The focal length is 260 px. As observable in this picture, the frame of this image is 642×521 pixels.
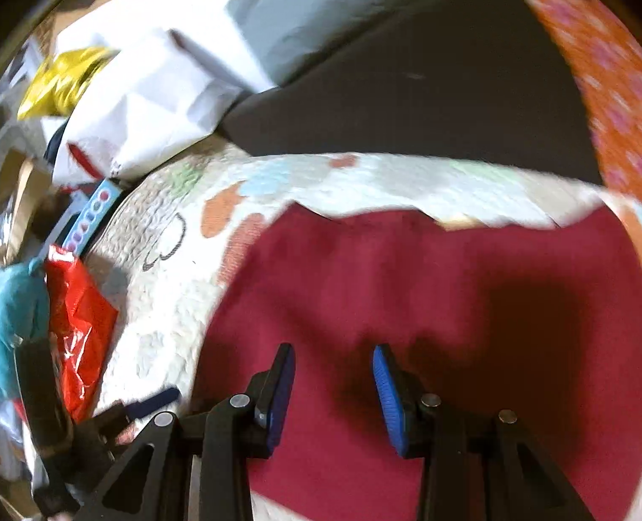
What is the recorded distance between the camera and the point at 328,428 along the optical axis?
0.473ft

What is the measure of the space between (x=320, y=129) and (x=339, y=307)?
29.4cm

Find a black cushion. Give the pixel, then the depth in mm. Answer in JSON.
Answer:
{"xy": [412, 95], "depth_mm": 259}

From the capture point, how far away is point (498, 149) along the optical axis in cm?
24.3

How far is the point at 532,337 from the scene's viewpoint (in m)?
0.127

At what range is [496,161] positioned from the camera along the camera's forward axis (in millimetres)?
255

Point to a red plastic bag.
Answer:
(78, 323)

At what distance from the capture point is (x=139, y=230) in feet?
1.450

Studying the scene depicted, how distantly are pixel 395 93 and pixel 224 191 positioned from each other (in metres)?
0.304

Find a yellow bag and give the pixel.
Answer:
(61, 83)

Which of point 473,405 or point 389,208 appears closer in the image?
point 473,405

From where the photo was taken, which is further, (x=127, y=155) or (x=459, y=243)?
(x=127, y=155)

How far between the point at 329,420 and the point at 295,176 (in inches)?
12.23

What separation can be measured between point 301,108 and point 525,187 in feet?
1.081

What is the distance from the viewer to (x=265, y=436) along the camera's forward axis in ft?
0.206

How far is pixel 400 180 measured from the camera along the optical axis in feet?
0.916

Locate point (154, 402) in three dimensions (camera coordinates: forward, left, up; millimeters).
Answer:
(174, 152, -122)

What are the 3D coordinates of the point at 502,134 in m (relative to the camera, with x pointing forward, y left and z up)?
(0.227, -0.210, 0.156)

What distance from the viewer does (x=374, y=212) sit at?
24.4 centimetres

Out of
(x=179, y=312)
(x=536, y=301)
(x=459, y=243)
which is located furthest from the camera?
(x=179, y=312)

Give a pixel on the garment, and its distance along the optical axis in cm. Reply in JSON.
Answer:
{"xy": [434, 290], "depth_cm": 18.4}
